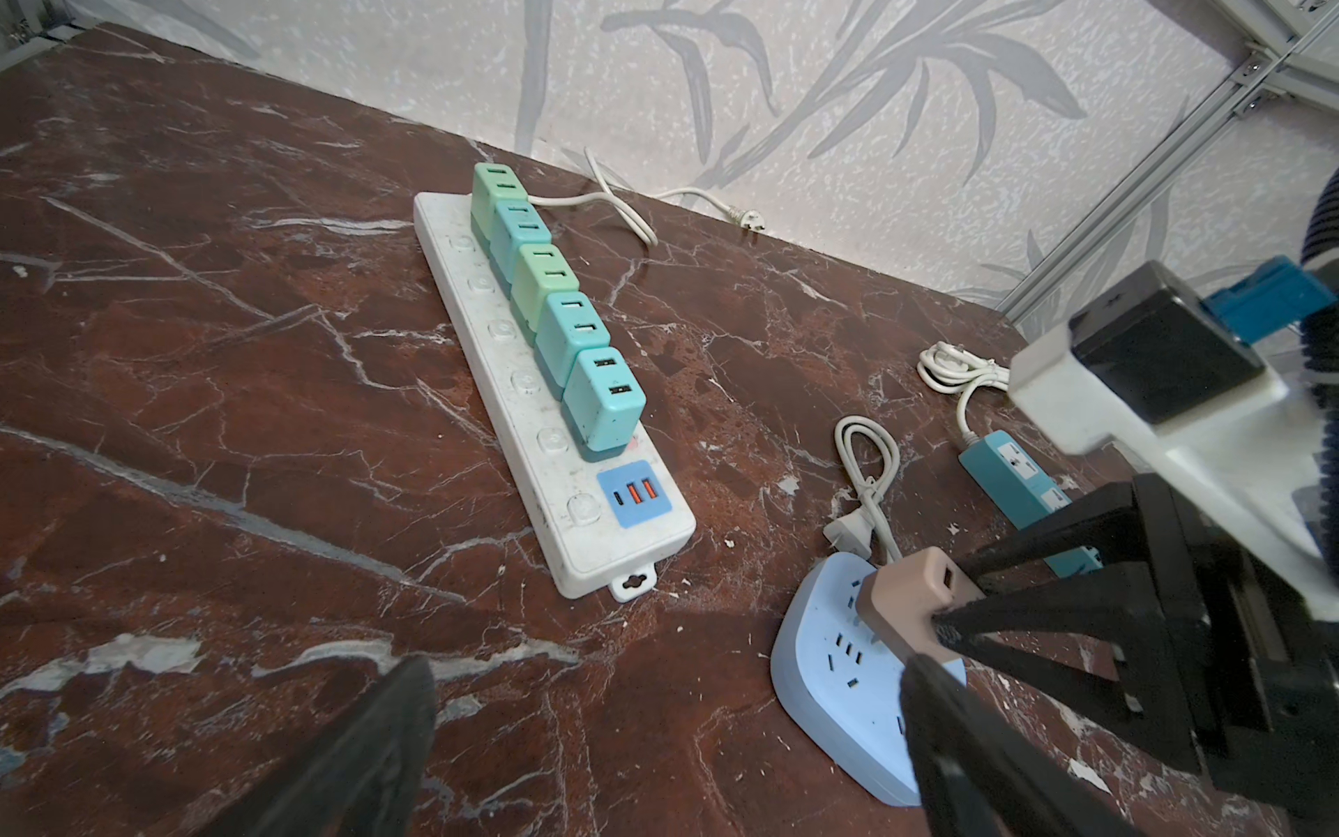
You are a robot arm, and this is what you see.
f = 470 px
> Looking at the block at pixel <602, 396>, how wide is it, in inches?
About 1.6 in, judging by the image.
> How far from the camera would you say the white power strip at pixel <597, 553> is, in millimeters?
It's 230 mm away.
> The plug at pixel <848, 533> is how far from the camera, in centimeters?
The camera is 32.1 cm from the plug at pixel <848, 533>.
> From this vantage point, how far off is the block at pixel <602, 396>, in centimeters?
It's about 23.3 cm away.
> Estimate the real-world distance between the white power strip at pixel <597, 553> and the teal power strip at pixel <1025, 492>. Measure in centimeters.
That's roughly 39.8 cm.
